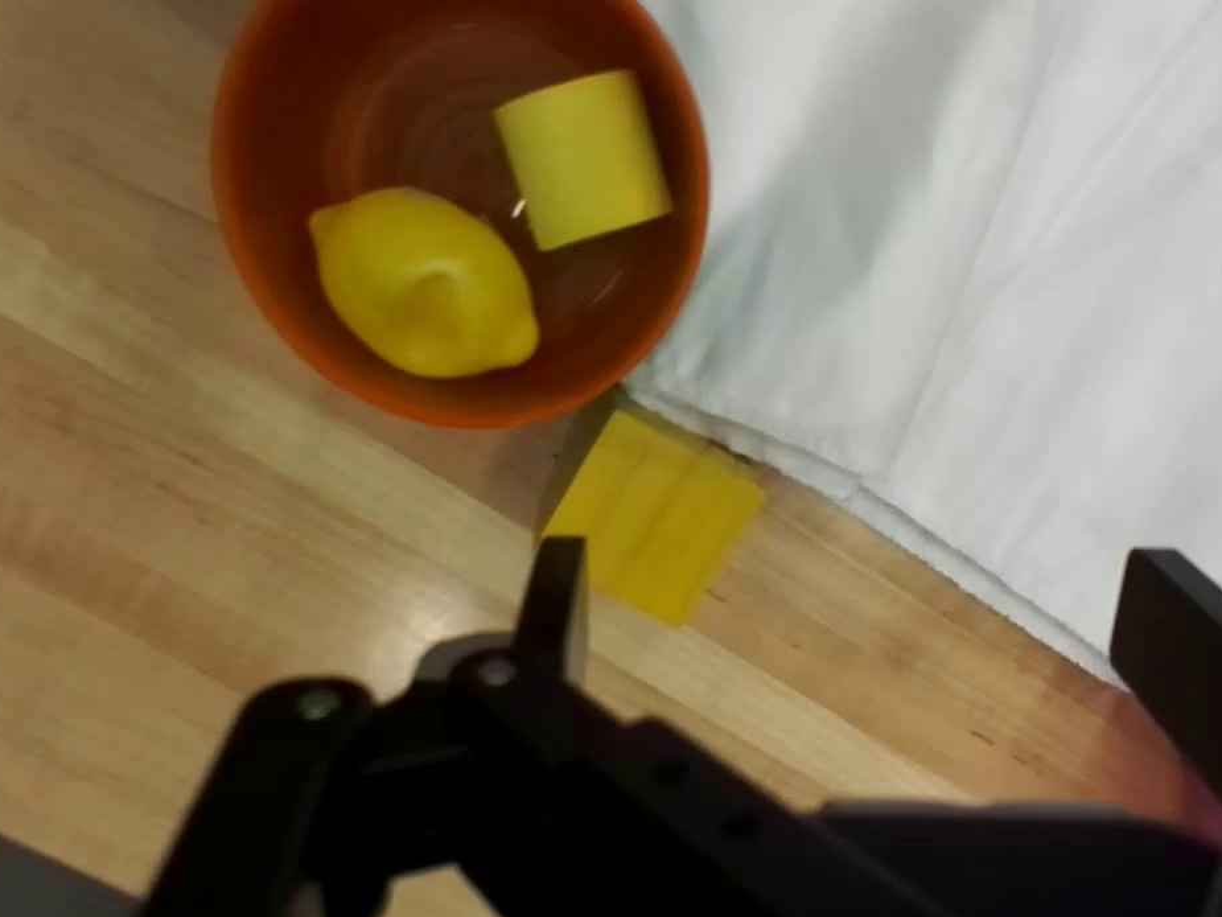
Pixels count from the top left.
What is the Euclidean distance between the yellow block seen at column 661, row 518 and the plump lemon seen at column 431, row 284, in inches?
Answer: About 3.5 inches apart.
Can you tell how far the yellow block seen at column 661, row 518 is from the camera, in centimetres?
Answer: Roughly 27.5 centimetres.
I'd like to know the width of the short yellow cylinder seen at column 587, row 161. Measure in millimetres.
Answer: Probably around 35 millimetres.
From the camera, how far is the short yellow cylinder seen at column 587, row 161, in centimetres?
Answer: 23.1 centimetres, roughly.
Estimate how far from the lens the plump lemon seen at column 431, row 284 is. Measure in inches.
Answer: Maybe 9.2 inches.
